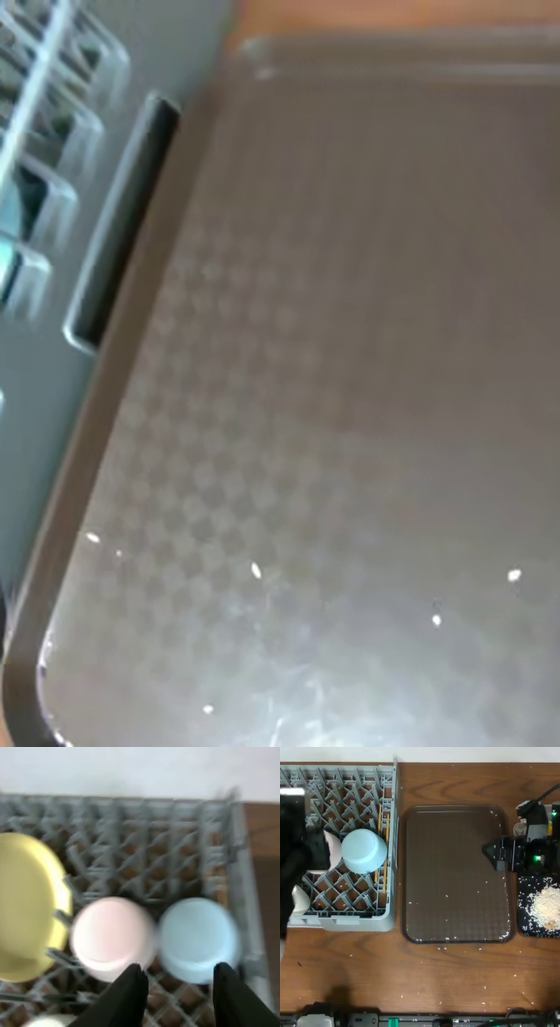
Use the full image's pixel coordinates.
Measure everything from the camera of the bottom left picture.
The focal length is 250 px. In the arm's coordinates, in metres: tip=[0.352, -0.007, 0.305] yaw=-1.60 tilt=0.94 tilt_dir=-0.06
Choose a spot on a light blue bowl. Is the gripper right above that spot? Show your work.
Light blue bowl: pixel (196, 937)
Going straight down, the gripper lands at: (164, 1008)
Gap right in the picture ~ 0.038 m
Gap up in the picture ~ 0.079 m
Picture right, in the arm's axes = (cos(yaw), sin(yaw)) = (cos(-1.60), sin(-1.60)) = (-0.029, -1.000)
Picture up, in the arm's axes = (-sin(yaw), cos(yaw)) = (1.000, -0.029)
Move = gap right * picture right + gap up * picture up = 0.038 * (-0.029, -1.000) + 0.079 * (1.000, -0.029) = (0.078, -0.040) m
Target = tip + move = (0.352, -0.007) + (0.078, -0.040) = (0.430, -0.047) m
Distance to move = sqrt(0.078**2 + (-0.040)**2) = 0.088 m
Lined up (within 0.02 m)? 0.088 >= 0.02, so no
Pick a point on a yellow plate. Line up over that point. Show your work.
Yellow plate: pixel (2, 906)
Going straight down, the gripper lands at: (164, 1008)
Gap right in the picture ~ -0.205 m
Gap up in the picture ~ 0.109 m
Picture right, in the arm's axes = (cos(yaw), sin(yaw)) = (cos(-1.60), sin(-1.60)) = (-0.029, -1.000)
Picture up, in the arm's axes = (-sin(yaw), cos(yaw)) = (1.000, -0.029)
Move = gap right * picture right + gap up * picture up = -0.205 * (-0.029, -1.000) + 0.109 * (1.000, -0.029) = (0.115, 0.202) m
Target = tip + move = (0.352, -0.007) + (0.115, 0.202) = (0.467, 0.195) m
Distance to move = sqrt(0.115**2 + 0.202**2) = 0.232 m
Already lined up (within 0.02 m)? 0.232 >= 0.02, so no
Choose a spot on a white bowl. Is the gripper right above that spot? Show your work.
White bowl: pixel (111, 937)
Going straight down, the gripper lands at: (164, 1008)
Gap right in the picture ~ -0.070 m
Gap up in the picture ~ 0.078 m
Picture right, in the arm's axes = (cos(yaw), sin(yaw)) = (cos(-1.60), sin(-1.60)) = (-0.029, -1.000)
Picture up, in the arm's axes = (-sin(yaw), cos(yaw)) = (1.000, -0.029)
Move = gap right * picture right + gap up * picture up = -0.070 * (-0.029, -1.000) + 0.078 * (1.000, -0.029) = (0.080, 0.068) m
Target = tip + move = (0.352, -0.007) + (0.080, 0.068) = (0.432, 0.061) m
Distance to move = sqrt(0.080**2 + 0.068**2) = 0.105 m
Lined up (within 0.02 m)? 0.105 >= 0.02, so no
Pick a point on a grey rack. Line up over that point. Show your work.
Grey rack: pixel (157, 833)
Going straight down, the gripper lands at: (164, 1008)
Gap right in the picture ~ -0.022 m
Gap up in the picture ~ 0.318 m
Picture right, in the arm's axes = (cos(yaw), sin(yaw)) = (cos(-1.60), sin(-1.60)) = (-0.029, -1.000)
Picture up, in the arm's axes = (-sin(yaw), cos(yaw)) = (1.000, -0.029)
Move = gap right * picture right + gap up * picture up = -0.022 * (-0.029, -1.000) + 0.318 * (1.000, -0.029) = (0.319, 0.013) m
Target = tip + move = (0.352, -0.007) + (0.319, 0.013) = (0.671, 0.006) m
Distance to move = sqrt(0.319**2 + 0.013**2) = 0.319 m
Already lined up (within 0.02 m)? 0.319 >= 0.02, so no
